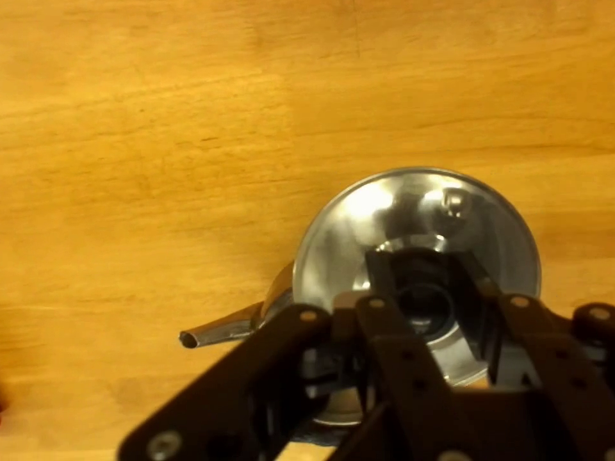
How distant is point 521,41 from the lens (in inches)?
11.11

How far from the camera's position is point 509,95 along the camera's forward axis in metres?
0.293

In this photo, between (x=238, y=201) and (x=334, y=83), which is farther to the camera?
(x=238, y=201)

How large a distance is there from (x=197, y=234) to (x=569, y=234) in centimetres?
26.9

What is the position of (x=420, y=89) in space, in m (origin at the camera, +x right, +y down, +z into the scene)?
(0.073, -0.091, 0.300)

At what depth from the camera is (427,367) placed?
92 millimetres

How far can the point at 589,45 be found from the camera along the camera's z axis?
27.7 centimetres

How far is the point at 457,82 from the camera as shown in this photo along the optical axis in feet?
0.969

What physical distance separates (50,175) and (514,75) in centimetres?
32.8

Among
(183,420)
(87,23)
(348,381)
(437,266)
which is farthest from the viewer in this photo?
(87,23)

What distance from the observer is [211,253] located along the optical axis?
361 mm

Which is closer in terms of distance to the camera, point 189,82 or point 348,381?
point 348,381

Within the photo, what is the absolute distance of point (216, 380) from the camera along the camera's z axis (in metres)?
0.097

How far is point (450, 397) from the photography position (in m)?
0.083

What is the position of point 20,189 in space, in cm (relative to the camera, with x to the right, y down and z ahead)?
(-21.0, -3.0, 36.3)

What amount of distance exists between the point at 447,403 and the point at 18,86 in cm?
36.1

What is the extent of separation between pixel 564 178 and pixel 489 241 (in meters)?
0.170

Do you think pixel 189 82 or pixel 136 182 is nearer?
pixel 189 82

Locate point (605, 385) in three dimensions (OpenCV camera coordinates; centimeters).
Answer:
(5.6, 2.9, 8.5)

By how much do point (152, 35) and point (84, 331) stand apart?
24.3 centimetres

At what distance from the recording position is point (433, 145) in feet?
1.019

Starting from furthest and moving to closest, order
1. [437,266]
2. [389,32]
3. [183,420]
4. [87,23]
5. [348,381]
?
1. [87,23]
2. [389,32]
3. [437,266]
4. [348,381]
5. [183,420]
